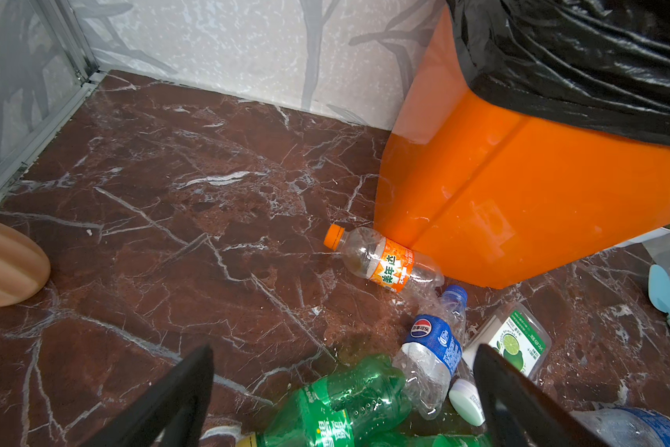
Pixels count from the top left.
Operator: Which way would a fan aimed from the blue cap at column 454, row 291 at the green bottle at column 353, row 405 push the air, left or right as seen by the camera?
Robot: left
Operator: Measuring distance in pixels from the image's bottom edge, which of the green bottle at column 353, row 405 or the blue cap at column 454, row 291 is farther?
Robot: the blue cap
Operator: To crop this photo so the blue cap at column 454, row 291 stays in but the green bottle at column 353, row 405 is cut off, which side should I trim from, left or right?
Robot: left
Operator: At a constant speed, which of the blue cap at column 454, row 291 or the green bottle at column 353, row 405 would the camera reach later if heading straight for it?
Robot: the blue cap
